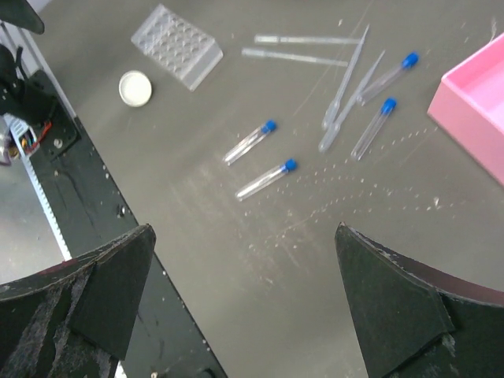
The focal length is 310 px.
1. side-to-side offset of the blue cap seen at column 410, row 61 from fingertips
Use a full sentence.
Relative to the jaws, the side-to-side position of the blue cap seen at column 410, row 61 is 19.9 centimetres right.
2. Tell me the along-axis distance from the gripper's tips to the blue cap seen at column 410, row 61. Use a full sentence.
The approach depth from the fingertips to the blue cap seen at column 410, row 61 is about 28.1 centimetres.
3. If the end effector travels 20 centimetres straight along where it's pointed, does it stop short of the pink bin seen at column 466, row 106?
no
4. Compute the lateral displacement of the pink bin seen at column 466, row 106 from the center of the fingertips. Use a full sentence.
Centering the tool tip on the pink bin seen at column 466, row 106 calls for a sideways translation of 21.0 centimetres right.
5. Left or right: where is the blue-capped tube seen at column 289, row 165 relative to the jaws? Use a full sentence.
Relative to the end effector, the blue-capped tube seen at column 289, row 165 falls on the right.
